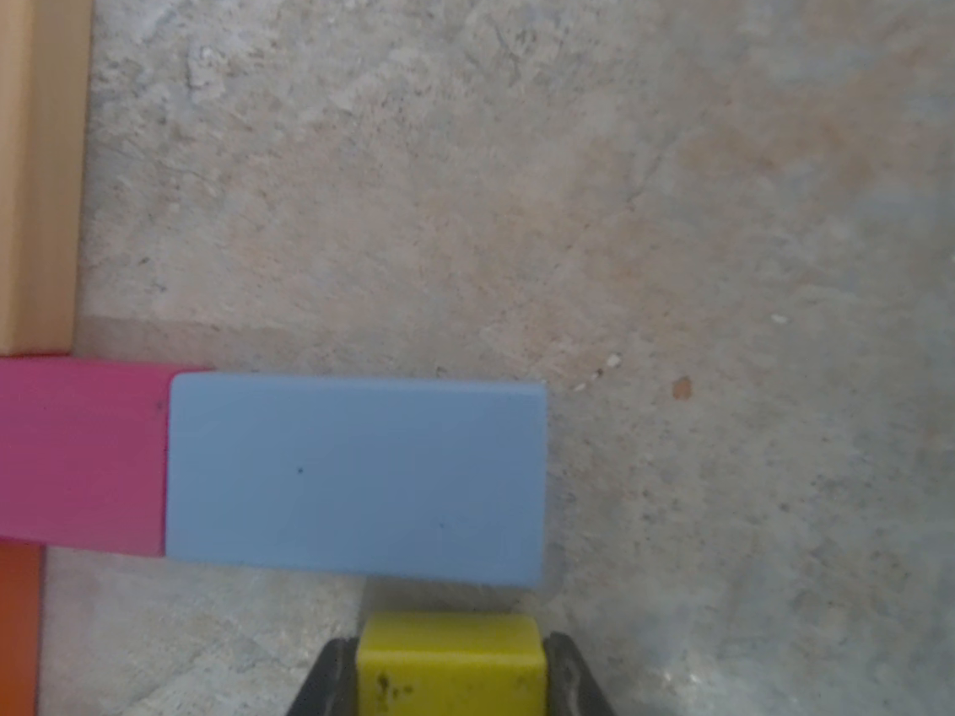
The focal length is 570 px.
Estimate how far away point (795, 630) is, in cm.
9.4
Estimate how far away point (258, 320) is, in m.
0.106
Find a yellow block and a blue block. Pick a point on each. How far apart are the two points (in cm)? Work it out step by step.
Yellow block: pixel (449, 673), depth ~ 8.1 cm
Blue block: pixel (353, 476), depth ~ 8.8 cm
Difference across the image ~ 2.8 cm
Depth difference = 8.8 - 8.1 = 0.7 cm
Distance = sqrt(difference across the image**2 + depth difference**2) = sqrt(2.8**2 + 0.7**2) = 2.9 cm
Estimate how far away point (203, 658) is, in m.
0.107
